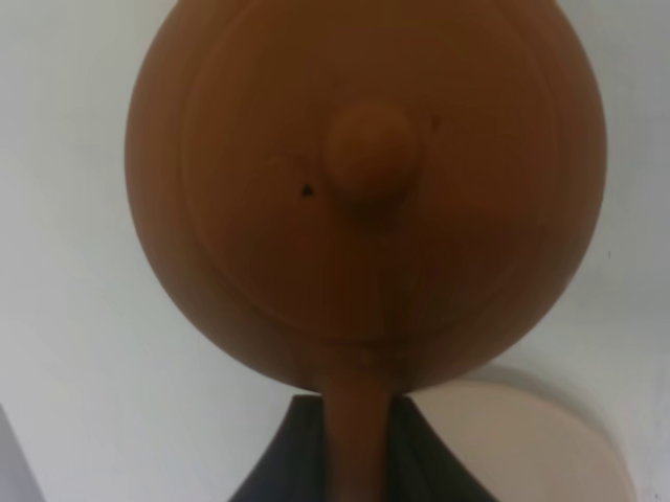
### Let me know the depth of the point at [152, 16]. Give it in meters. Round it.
about 0.24 meters

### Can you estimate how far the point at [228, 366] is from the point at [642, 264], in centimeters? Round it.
about 19 centimeters

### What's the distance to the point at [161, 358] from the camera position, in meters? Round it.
about 0.32 meters

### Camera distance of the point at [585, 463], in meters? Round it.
about 0.25 meters

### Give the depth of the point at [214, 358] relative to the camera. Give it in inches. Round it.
about 12 inches

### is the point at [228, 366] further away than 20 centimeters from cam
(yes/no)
yes

